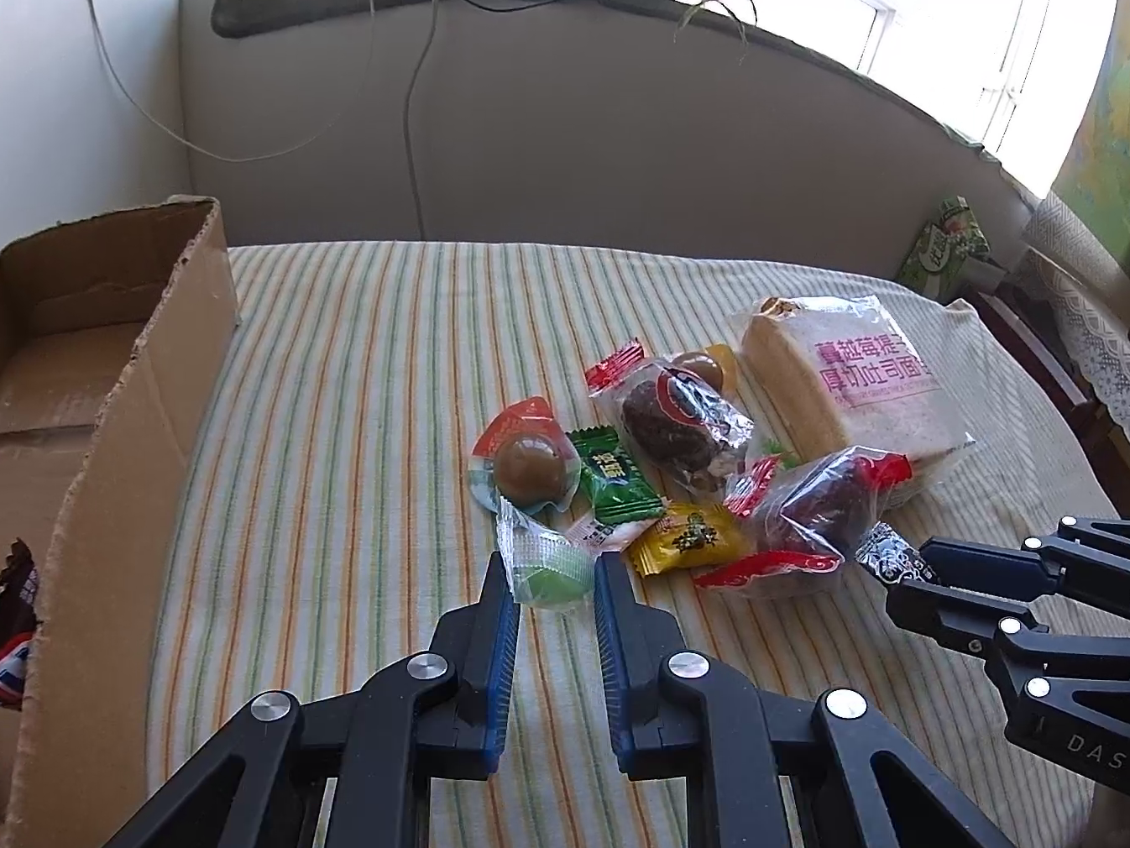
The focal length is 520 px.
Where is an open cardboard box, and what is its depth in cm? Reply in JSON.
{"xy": [139, 414], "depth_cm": 11.2}
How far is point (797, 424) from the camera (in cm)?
21.8
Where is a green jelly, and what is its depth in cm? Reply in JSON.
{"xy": [546, 578], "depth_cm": 10.9}
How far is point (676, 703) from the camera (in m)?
0.074
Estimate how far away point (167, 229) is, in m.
0.173
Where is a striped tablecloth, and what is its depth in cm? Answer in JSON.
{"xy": [348, 414], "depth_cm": 18.8}
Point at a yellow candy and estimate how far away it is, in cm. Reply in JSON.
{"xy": [689, 539], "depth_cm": 16.8}
